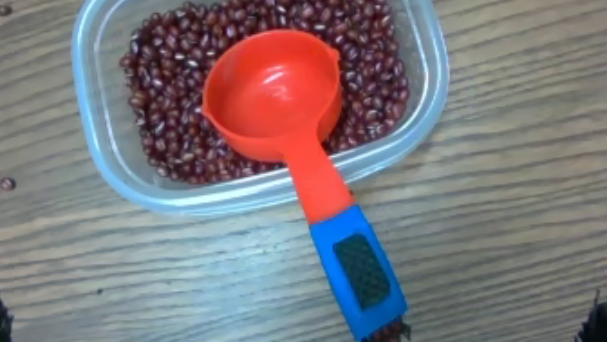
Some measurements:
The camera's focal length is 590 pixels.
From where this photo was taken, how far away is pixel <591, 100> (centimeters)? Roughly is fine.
31
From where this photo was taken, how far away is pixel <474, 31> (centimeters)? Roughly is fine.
32
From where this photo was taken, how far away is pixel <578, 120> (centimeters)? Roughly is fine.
31
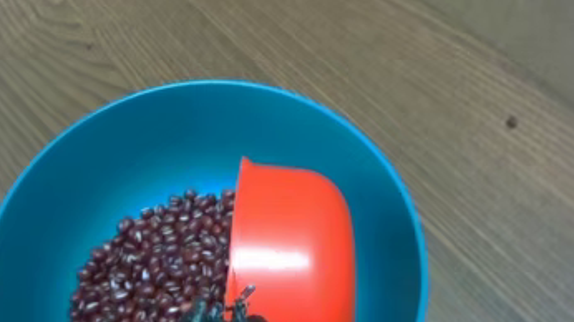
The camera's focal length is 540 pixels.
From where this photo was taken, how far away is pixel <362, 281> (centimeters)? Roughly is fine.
25
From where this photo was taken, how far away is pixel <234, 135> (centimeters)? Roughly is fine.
27
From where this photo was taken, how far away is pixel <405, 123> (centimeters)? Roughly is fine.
38
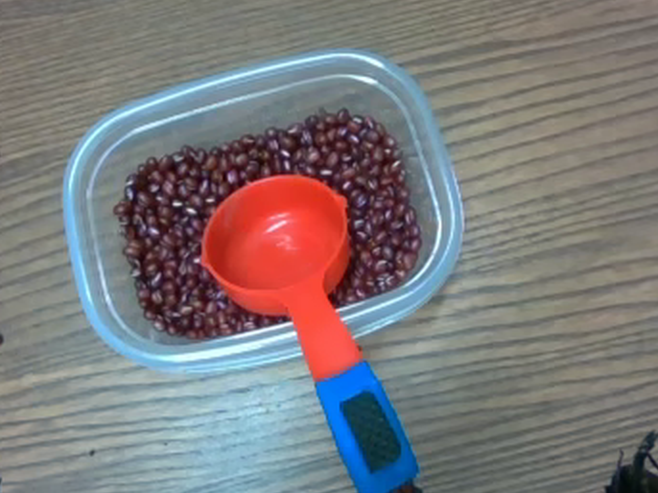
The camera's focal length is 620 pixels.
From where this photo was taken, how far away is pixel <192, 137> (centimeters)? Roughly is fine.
29
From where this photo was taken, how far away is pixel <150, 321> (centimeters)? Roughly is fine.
28
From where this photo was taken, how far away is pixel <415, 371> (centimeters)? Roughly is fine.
31
